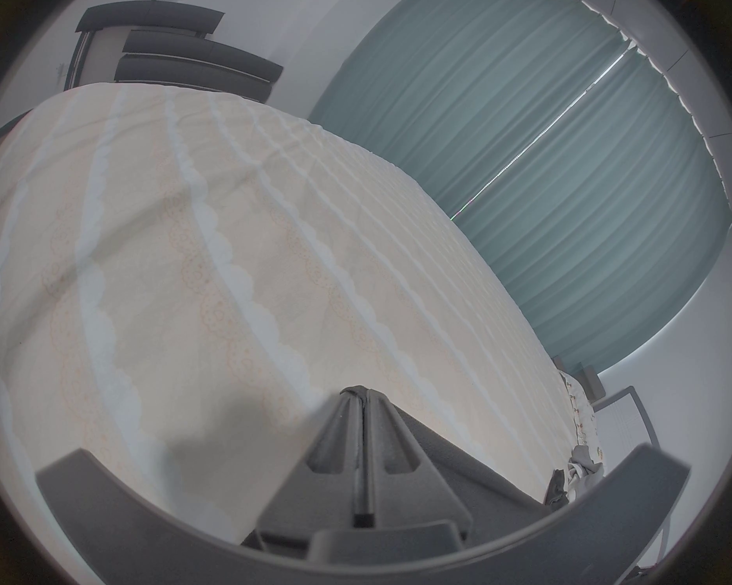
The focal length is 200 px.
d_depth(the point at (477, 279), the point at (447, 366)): 13.7 inches
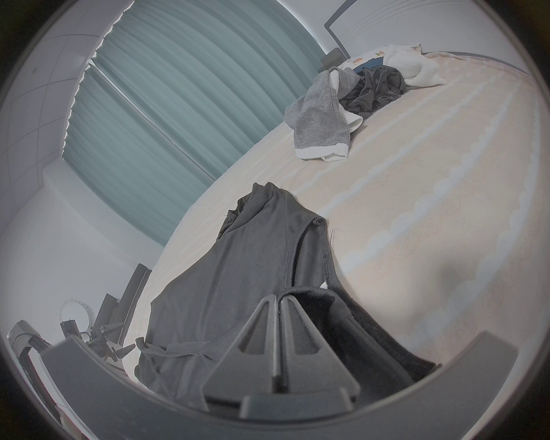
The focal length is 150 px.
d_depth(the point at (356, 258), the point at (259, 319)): 2.2 inches
